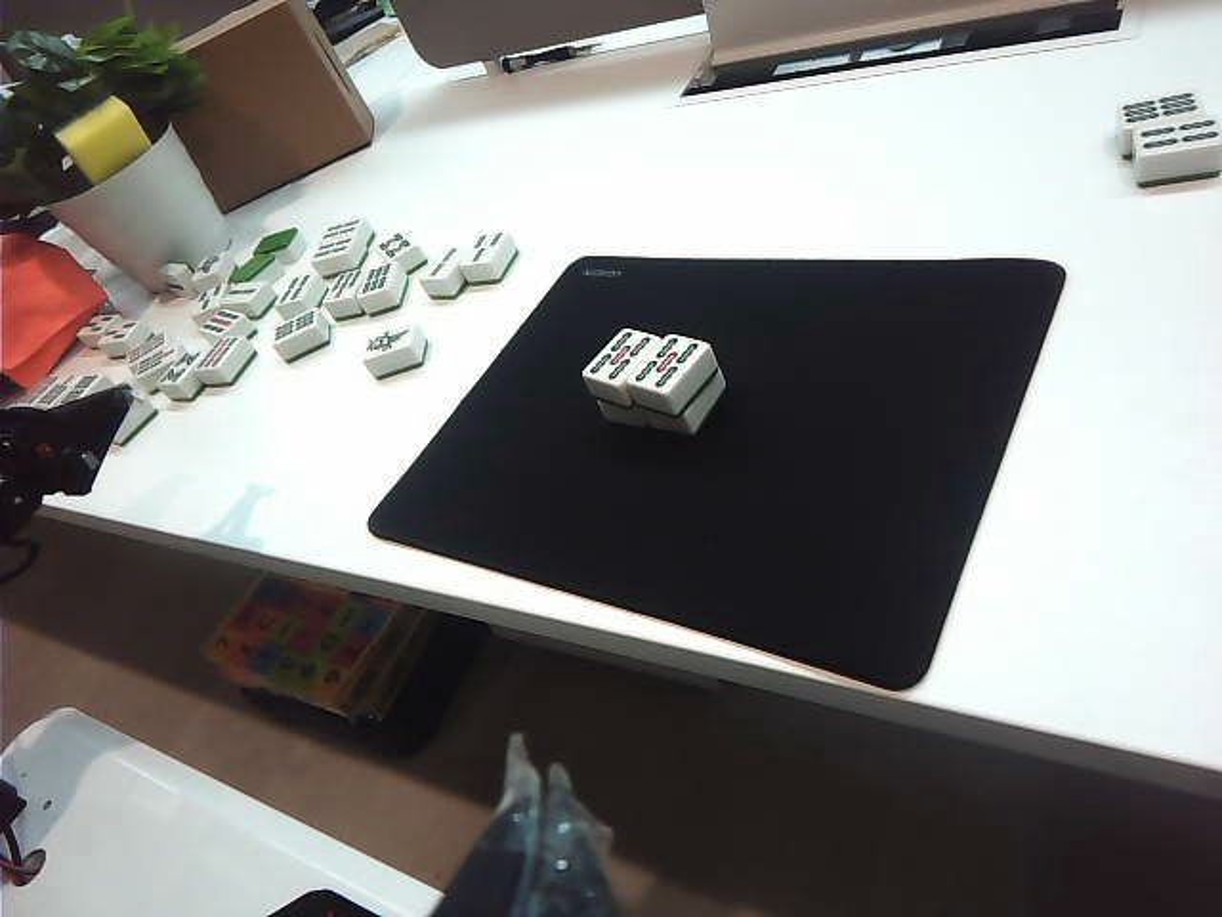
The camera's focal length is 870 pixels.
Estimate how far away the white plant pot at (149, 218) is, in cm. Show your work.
Real size ≈ 13.1 cm
Edges: (99, 252), (203, 184)
Size in pixels = √((203 − 99)² + (252 − 184)²) = 124 px
Distance = focal length × real size ÷ size in pixels = 870 × 13.1 ÷ 124 = 91.9 cm
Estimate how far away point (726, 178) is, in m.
0.714
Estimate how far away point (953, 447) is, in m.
0.441
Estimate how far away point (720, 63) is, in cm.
87.0
